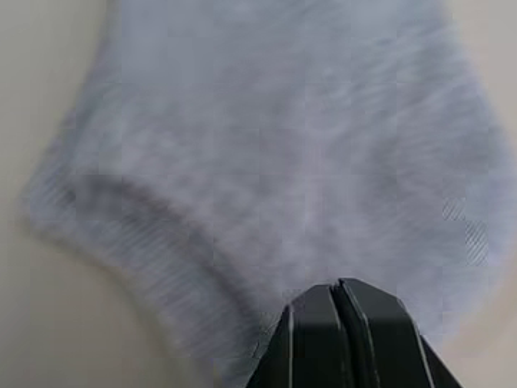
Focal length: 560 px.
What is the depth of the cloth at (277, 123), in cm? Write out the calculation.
Physical span ≈ 10.2 cm
Opposite edges: (26, 208), (464, 60)
Span in the image = √((464 - 26)² + (208 - 60)²) = 462 px
Depth = focal length × physical span / span in the image = 560 × 10.2 / 462 = 12.4 cm
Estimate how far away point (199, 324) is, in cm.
10.0
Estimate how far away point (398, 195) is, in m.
0.11
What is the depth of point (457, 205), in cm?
10.9
